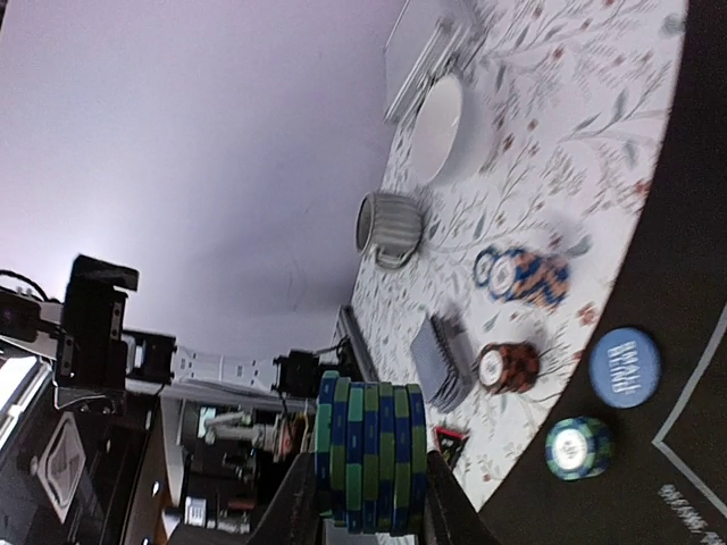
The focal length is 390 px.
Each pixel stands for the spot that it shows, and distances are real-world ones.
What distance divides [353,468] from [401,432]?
0.043ft

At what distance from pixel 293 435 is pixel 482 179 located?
3.122 feet

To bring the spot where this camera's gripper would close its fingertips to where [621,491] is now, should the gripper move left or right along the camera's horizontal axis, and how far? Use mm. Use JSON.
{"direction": "right", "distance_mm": 153}

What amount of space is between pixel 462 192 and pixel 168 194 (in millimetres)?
603

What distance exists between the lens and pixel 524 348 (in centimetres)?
28.0

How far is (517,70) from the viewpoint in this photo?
346mm

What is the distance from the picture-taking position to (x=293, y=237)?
0.823 m

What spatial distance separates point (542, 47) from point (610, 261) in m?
0.227

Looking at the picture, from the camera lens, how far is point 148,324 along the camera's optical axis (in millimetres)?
825

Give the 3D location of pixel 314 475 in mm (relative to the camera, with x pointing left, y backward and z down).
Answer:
(11, -76, 45)

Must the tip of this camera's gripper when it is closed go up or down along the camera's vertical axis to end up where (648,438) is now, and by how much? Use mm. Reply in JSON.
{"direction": "down", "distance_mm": 44}

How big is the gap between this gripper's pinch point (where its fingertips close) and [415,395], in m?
0.026

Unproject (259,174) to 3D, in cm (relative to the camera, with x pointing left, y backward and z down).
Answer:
(21.6, -75.6, -19.7)

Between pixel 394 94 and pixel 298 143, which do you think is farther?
pixel 298 143

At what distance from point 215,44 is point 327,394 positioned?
2.546 feet

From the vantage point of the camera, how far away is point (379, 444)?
77 millimetres

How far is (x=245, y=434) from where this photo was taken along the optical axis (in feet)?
4.815

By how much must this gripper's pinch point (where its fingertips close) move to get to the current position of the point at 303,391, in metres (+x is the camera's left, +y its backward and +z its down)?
(0.108, -0.551, 0.156)

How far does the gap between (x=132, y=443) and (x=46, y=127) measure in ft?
14.145

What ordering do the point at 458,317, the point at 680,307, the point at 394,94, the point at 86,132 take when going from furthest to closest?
the point at 86,132, the point at 394,94, the point at 458,317, the point at 680,307

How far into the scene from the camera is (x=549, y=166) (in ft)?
0.966

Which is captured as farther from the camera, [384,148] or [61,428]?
[61,428]

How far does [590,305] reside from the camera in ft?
0.772

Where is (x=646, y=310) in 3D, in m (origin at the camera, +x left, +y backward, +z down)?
(-0.164, -0.185, 0.023)

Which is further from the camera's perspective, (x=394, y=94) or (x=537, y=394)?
(x=394, y=94)

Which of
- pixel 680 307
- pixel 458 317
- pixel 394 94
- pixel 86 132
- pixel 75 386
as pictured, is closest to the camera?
pixel 680 307

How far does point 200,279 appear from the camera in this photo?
2.669ft
